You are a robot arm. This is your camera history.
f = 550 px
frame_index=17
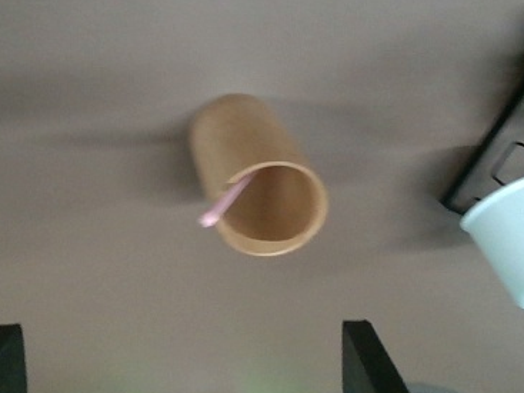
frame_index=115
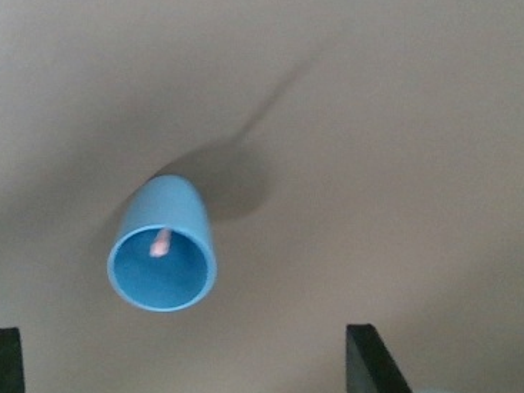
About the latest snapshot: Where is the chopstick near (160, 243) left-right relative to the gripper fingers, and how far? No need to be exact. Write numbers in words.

left thirty-nine millimetres

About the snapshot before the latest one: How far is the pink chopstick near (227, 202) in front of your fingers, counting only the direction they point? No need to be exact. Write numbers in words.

two hundred five millimetres

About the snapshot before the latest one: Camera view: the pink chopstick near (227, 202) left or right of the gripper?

right

